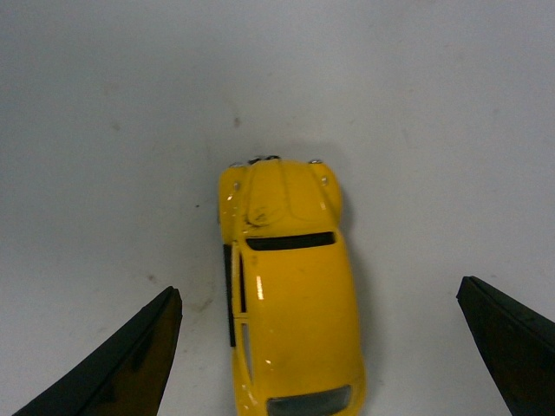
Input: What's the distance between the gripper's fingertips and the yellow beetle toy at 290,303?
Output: 0.006 meters in a straight line.
